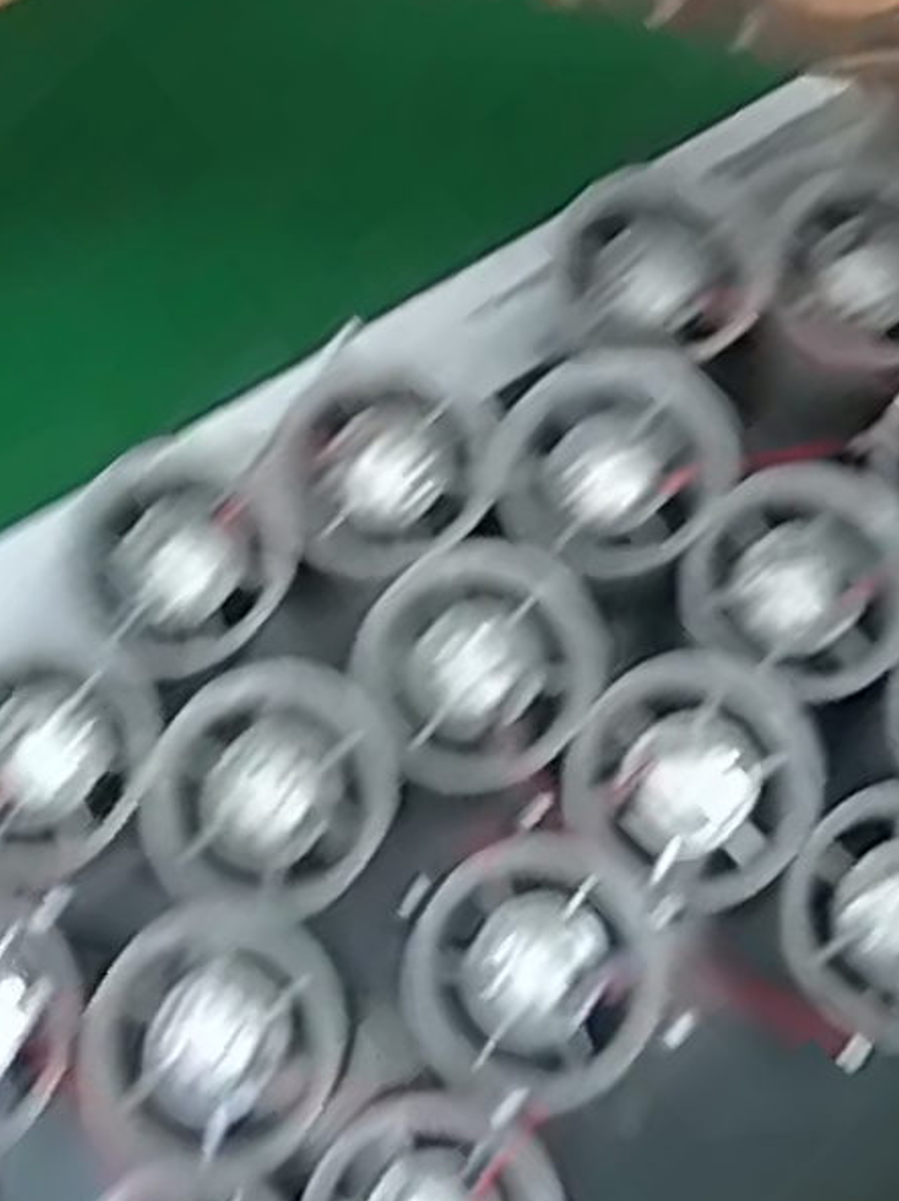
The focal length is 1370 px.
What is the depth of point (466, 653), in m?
0.329
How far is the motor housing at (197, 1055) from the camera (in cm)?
31.8
